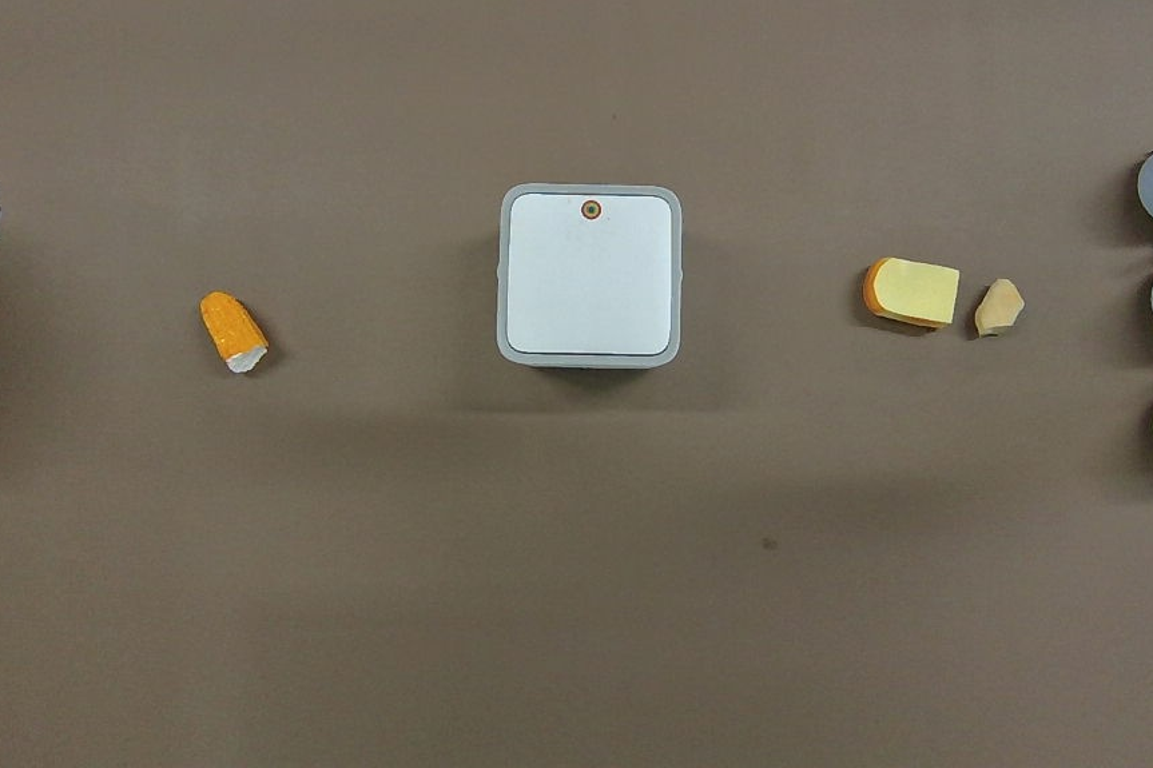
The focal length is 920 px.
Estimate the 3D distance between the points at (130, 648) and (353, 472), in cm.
24.6
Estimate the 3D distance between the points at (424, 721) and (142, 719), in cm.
24.9
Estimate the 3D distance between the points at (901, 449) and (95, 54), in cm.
87.7
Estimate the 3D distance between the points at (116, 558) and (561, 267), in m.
0.490
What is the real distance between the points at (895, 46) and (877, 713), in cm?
63.7
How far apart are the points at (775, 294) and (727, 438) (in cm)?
14.6
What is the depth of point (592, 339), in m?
0.751
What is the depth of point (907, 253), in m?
0.887
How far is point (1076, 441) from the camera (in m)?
0.862
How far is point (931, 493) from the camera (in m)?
0.861
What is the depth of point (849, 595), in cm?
85.0
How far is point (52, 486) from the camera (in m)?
0.847
